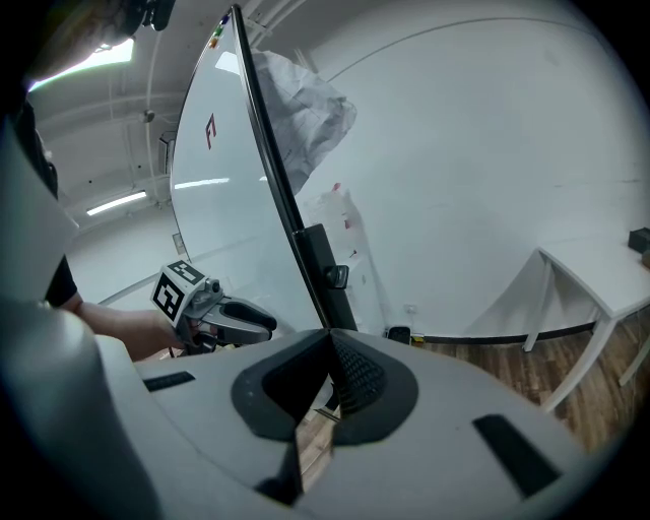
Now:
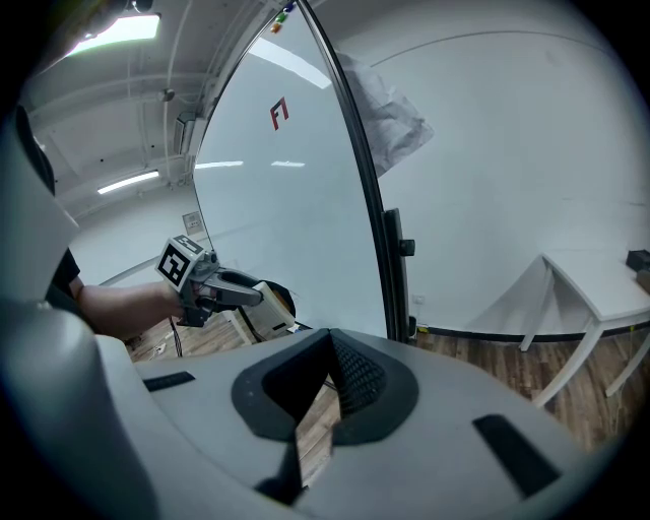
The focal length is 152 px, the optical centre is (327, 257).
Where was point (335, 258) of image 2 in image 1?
[275, 286]
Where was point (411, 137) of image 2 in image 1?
[332, 125]
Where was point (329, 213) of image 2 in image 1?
[258, 236]
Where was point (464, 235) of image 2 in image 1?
[453, 236]
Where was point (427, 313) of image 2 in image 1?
[421, 322]
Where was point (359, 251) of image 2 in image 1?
[291, 279]
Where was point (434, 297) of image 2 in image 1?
[427, 304]
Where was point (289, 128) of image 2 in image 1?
[219, 146]
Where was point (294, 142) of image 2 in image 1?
[223, 160]
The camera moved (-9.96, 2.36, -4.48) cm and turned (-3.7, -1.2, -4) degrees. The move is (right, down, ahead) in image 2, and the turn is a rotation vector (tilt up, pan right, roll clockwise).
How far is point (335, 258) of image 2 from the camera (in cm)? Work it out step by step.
In image 1: (275, 286)
Lens distortion: small
With the camera's turn undone = (275, 286) rotated by (3.7, 1.2, 4) degrees = (277, 272)
Shift in x = 277 - 335 = -58 px
Pixels from centre = 277 - 327 = -50 px
Depth = (focal length * move right - pixels from centre * move ahead) / shift = (152 * (-9.96) - (-50) * (-4.48)) / (-58) = (-1513.92 - 224) / (-58) = -1737.92 / (-58) = 30.0 cm
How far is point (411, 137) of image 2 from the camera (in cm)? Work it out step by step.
In image 1: (332, 125)
Lens distortion: too large to triangulate
Estimated depth ≈ 16.3 cm
